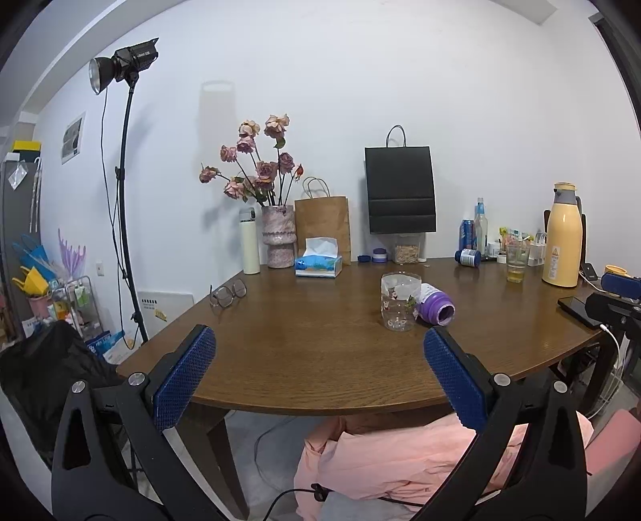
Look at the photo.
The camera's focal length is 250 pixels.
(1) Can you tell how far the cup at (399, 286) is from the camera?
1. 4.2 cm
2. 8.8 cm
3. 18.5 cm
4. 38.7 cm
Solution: 4
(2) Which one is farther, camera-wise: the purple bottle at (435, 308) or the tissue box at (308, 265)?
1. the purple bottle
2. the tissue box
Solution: 2
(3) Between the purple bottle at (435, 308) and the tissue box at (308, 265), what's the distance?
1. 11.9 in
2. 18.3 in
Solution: 2
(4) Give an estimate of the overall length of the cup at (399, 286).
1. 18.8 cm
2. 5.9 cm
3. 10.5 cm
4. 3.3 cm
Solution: 3
